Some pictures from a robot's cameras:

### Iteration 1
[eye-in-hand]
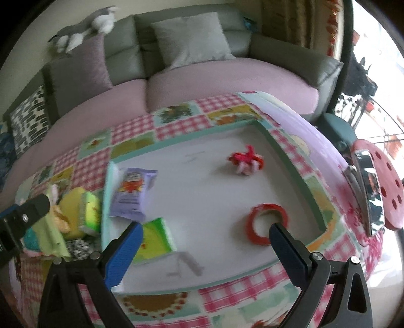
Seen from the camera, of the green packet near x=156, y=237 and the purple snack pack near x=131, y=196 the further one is the purple snack pack.

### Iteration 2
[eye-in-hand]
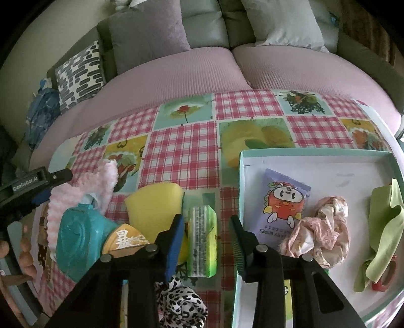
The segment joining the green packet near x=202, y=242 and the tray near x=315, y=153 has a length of 171 millimeters.
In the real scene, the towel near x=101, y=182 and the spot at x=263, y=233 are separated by 249 millimeters, point to point.
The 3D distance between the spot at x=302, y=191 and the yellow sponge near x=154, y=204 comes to 165 millimeters.
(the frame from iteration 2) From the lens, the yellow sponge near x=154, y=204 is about 167 millimeters away.
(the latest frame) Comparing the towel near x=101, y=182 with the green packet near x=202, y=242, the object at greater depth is the towel.
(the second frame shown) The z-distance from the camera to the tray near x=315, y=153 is 160 millimeters.
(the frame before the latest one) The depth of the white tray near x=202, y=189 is 234 millimeters.
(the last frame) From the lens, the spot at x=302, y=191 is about 146 millimeters away.
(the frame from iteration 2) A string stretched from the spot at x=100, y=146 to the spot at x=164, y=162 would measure 203 millimeters.
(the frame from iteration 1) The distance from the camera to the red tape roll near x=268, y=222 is 192 millimeters.
